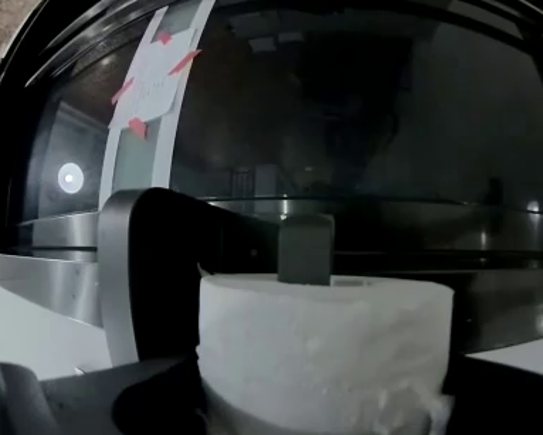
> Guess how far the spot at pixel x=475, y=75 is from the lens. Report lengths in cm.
30.7 cm from the camera.
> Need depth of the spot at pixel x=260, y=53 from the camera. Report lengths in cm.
The camera is 45.1 cm from the spot at pixel x=260, y=53.
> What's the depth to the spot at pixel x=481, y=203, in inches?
Roughly 11.0 in from the viewpoint.
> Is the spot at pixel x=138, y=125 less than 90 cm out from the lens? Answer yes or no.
yes
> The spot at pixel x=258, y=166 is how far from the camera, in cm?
The spot at pixel x=258, y=166 sits about 41.1 cm away.
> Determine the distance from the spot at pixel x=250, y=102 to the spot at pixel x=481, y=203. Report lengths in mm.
About 498 mm.
